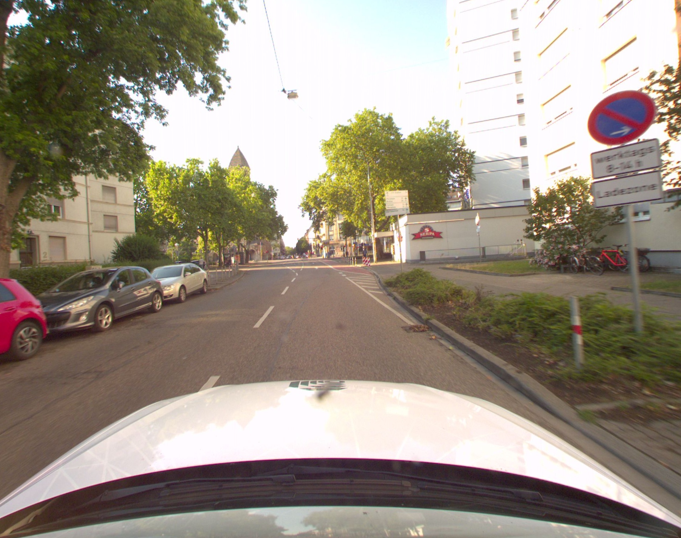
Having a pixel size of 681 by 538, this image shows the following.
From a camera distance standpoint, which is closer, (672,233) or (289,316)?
(289,316)

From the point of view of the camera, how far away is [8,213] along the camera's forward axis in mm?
9951

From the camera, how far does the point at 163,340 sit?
6.27m

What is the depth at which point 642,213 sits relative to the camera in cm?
1417

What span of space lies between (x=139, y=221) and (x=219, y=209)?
16731 mm

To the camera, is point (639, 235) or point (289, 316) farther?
point (639, 235)

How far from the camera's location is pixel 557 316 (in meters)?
5.15

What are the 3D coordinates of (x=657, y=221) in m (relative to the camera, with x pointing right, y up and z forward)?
(11.44, 1.73, 13.33)

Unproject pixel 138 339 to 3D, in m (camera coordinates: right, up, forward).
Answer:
(-4.01, -1.38, 6.51)

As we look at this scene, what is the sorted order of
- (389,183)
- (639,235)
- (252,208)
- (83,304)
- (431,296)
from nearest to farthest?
1. (83,304)
2. (431,296)
3. (639,235)
4. (389,183)
5. (252,208)

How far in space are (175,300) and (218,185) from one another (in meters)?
42.1

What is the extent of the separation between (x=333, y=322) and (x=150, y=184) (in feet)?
158

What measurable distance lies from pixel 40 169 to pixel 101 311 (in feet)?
22.8

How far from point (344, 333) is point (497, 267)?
14.0m

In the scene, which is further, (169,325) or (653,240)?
(653,240)

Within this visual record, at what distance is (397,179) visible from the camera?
133 ft

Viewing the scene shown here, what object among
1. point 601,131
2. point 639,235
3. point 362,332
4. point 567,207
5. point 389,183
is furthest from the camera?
point 389,183

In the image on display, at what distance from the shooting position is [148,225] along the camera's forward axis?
210ft

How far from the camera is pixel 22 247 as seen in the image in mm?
11414

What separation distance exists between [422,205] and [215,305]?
111ft

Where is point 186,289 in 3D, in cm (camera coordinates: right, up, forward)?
(-595, -78, 1265)

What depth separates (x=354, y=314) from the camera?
28.4ft

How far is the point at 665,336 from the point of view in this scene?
421 cm
